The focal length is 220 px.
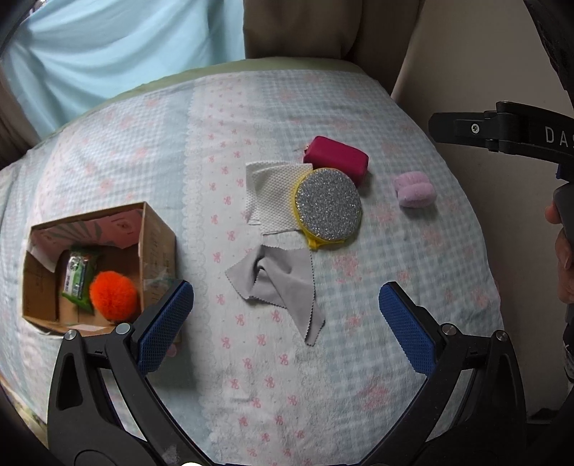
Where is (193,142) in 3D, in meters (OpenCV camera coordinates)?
(-0.188, -0.155, 0.397)

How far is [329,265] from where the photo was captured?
304 millimetres

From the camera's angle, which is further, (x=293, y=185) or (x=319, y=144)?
(x=319, y=144)

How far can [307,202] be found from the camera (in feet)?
1.000

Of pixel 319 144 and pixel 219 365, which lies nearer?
pixel 219 365

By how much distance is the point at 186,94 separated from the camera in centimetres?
47.1

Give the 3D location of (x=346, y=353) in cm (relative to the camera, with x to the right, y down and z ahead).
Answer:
(7.8, 17.7, 24.7)

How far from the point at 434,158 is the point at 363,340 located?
39.6 centimetres

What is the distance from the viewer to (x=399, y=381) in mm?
217

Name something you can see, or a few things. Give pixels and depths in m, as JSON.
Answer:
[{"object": "cardboard box", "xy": [158, 244], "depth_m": 0.246}, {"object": "grey cloth", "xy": [283, 283], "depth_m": 0.284}, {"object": "orange pompom", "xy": [113, 294], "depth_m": 0.212}, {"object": "bed", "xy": [151, 151], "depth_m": 0.388}]

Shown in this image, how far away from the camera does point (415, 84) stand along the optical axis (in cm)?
56.4

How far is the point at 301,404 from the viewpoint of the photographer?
211mm

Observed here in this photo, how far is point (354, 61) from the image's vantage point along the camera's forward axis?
62.7cm

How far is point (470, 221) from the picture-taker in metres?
0.328

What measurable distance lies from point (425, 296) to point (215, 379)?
0.325 metres

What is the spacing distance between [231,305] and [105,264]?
23.9 cm

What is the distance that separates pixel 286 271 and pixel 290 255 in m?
0.024

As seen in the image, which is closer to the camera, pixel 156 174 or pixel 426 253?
pixel 426 253
